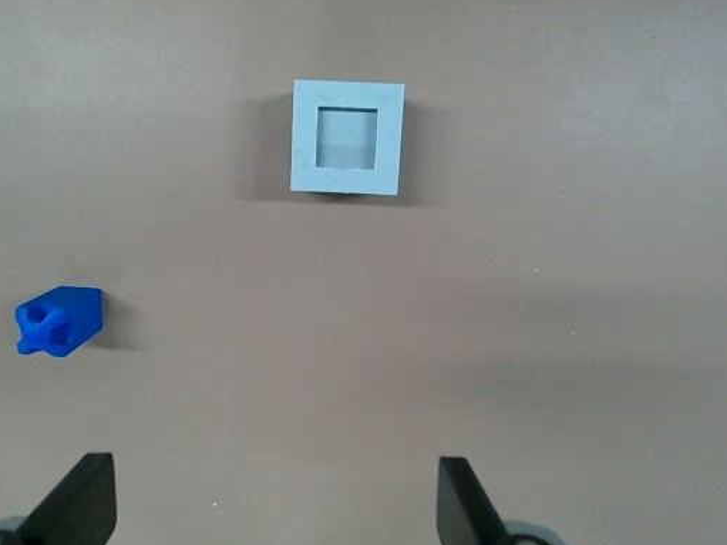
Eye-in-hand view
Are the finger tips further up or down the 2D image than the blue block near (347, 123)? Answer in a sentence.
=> In the 2D image, the finger tips appear further down.
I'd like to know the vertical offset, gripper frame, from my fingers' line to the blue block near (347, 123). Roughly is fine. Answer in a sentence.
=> In the wrist view, the vertical jog that puts the tool tip in line with the blue block near (347, 123) is 13cm up.
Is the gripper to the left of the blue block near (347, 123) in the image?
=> yes
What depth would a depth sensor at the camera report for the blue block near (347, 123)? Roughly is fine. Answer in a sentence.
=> The blue block near (347, 123) appears at a camera distance of 46cm.
